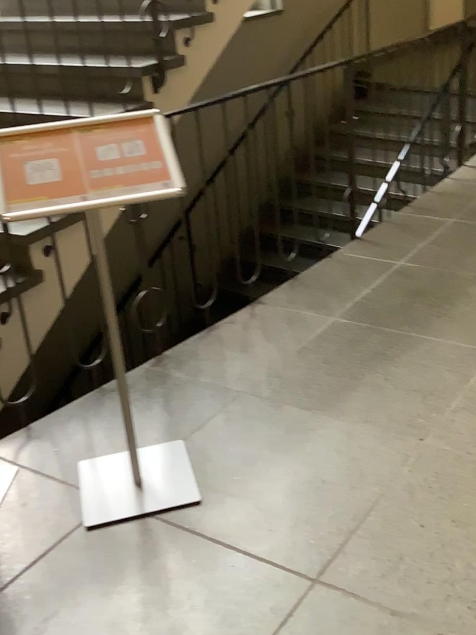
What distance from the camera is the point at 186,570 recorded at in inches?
85.4

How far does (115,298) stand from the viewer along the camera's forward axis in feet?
10.2

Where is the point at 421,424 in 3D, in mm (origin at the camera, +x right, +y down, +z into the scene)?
(592, 345, 2673)

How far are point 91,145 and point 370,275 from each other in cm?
195

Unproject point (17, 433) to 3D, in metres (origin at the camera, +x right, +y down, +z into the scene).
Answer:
(-0.74, 0.39, 2.87)

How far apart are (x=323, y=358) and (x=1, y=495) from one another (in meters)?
1.24

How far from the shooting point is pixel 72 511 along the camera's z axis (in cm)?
243

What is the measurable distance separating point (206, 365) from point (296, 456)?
2.24ft

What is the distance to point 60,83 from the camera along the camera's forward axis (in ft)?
13.6

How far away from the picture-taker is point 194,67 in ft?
13.4

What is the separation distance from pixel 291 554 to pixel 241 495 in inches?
11.6

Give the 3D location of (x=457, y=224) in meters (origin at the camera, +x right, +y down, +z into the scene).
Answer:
(1.15, -0.49, 4.30)

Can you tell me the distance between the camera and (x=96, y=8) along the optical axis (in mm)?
4531

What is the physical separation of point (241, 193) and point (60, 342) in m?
0.99

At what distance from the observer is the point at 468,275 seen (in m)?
3.70

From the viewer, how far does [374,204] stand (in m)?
4.49

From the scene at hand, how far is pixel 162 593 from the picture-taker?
210cm
